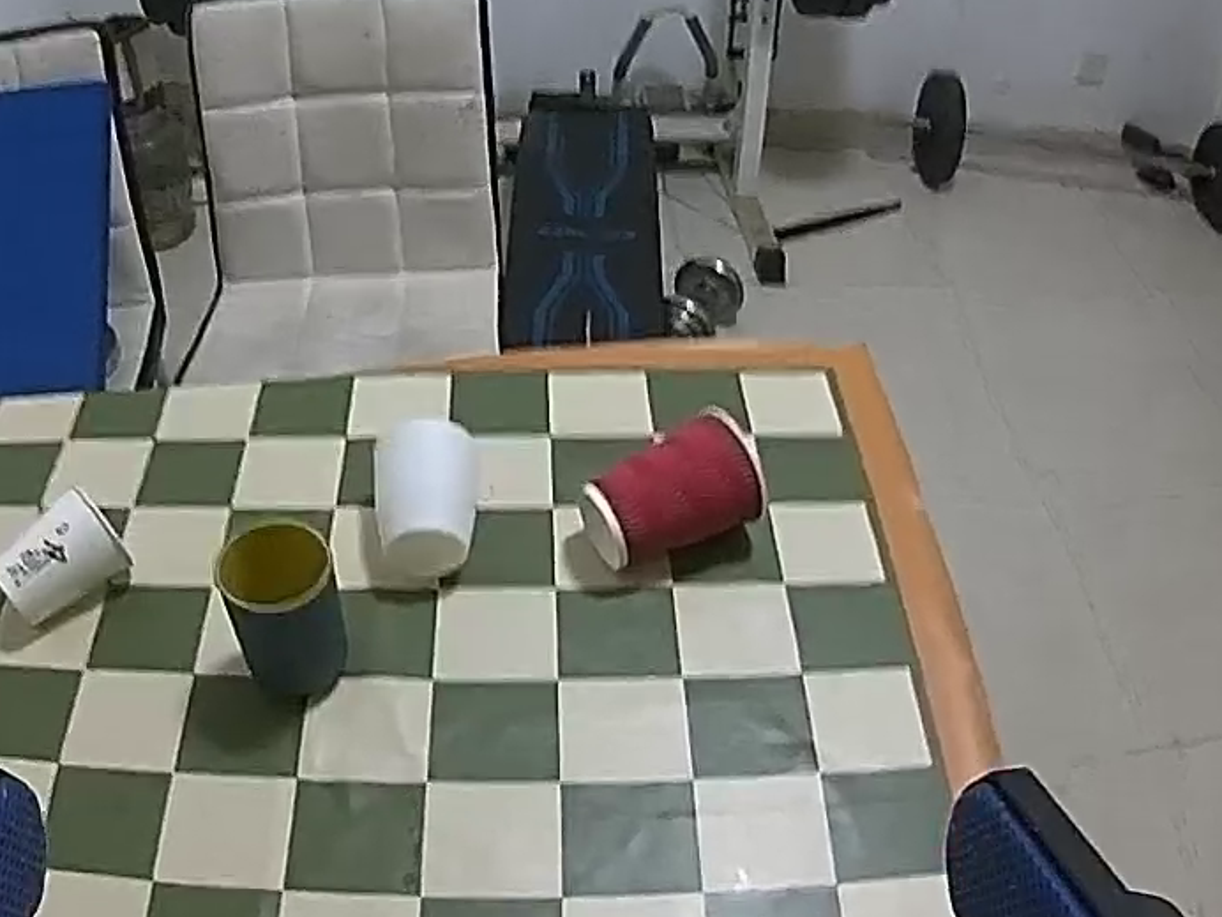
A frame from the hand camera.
If this photo were mirrored horizontally, would the red ribbed cup at (x=694, y=486) appear to the left or right of the dark teal cup at (x=283, y=599)?
Left.
After a left-right flip of the image, is the red ribbed cup at (x=694, y=486) to the left or right of the plain white cup at (x=429, y=470)?
Left.
Suppose the dark teal cup at (x=283, y=599) moved straight down the image without any sideways drift. Would it end up in the left half of the frame?
Yes.
